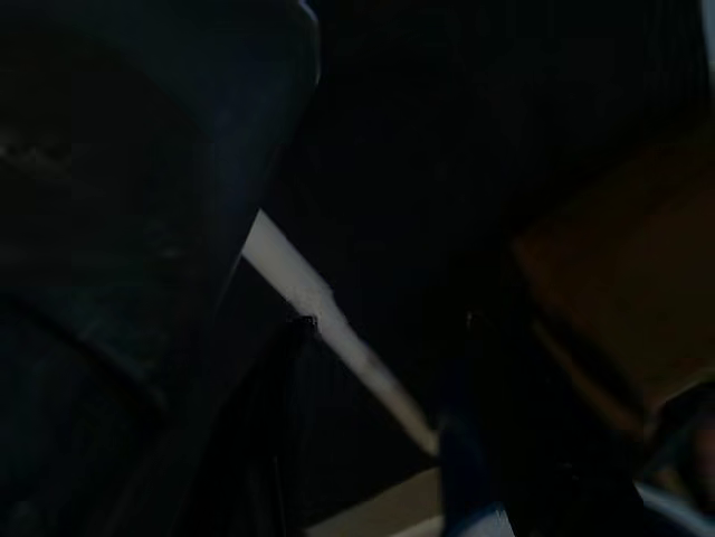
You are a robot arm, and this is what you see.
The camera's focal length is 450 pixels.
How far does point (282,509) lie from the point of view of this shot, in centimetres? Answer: That's 7.0 cm.
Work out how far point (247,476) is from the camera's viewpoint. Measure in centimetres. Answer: Around 6.7 cm.
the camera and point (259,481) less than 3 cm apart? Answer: No
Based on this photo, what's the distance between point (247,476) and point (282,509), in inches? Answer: It's about 0.3 in.
